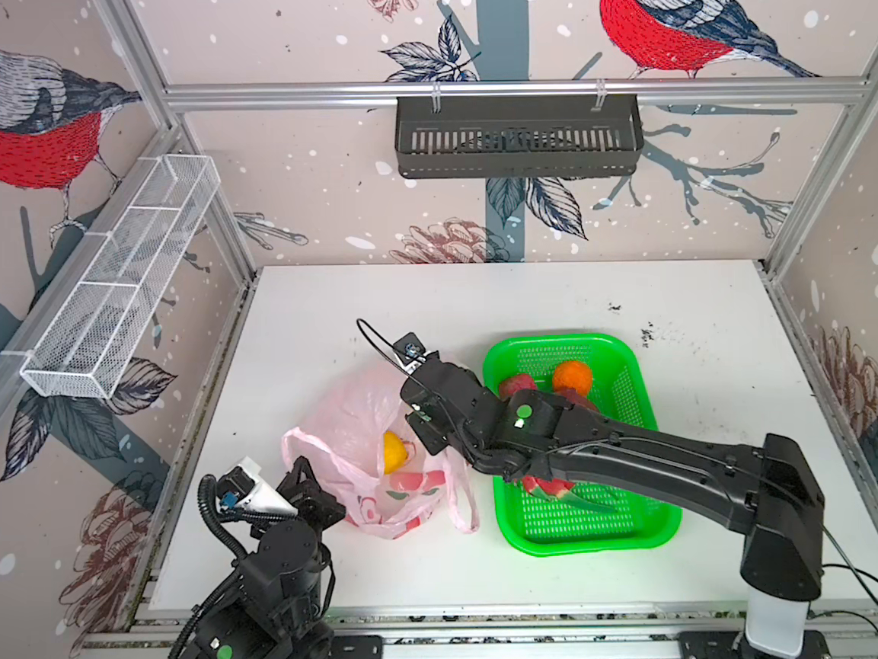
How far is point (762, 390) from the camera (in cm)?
104.6
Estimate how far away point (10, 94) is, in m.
0.69
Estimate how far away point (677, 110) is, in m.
1.02
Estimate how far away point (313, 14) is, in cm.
89.2
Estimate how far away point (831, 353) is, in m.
1.09
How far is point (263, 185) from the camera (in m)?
1.13
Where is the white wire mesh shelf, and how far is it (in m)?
(115, 282), 0.797 m
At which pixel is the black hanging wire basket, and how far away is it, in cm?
(480, 136), 110.4 cm
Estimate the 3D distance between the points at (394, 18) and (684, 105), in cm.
53.9
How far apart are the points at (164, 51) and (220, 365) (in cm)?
58.7
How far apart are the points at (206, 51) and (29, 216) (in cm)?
40.3
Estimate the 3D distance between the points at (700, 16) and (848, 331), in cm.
62.2
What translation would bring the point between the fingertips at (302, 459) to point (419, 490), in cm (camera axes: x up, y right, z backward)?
-6.4, 15.2, -6.6
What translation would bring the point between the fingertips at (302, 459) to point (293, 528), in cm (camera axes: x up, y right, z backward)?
-2.4, 5.0, 18.4
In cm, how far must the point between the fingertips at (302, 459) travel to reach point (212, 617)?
22.5
